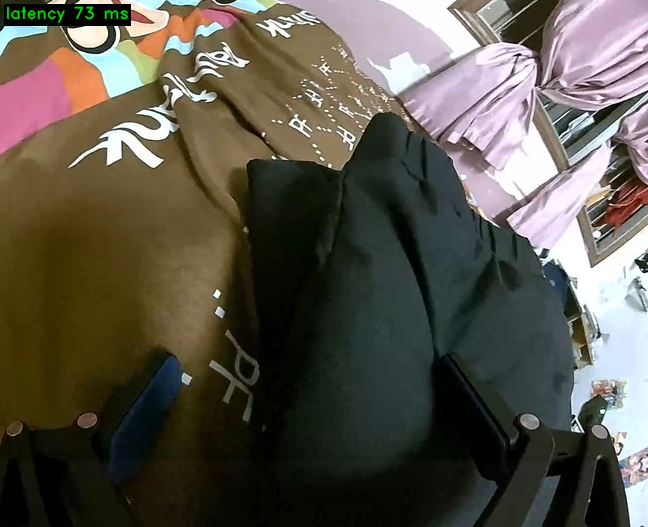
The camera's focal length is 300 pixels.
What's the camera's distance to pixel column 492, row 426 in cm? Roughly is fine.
7 cm
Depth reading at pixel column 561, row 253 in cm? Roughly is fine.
136 cm
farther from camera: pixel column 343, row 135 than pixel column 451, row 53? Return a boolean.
false
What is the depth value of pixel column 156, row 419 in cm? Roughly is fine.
8 cm
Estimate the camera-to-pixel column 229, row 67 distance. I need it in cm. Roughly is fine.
34 cm
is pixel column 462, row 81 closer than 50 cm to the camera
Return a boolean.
false
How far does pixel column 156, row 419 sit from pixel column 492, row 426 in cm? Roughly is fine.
11 cm
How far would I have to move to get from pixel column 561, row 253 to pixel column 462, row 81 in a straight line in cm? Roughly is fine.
119 cm
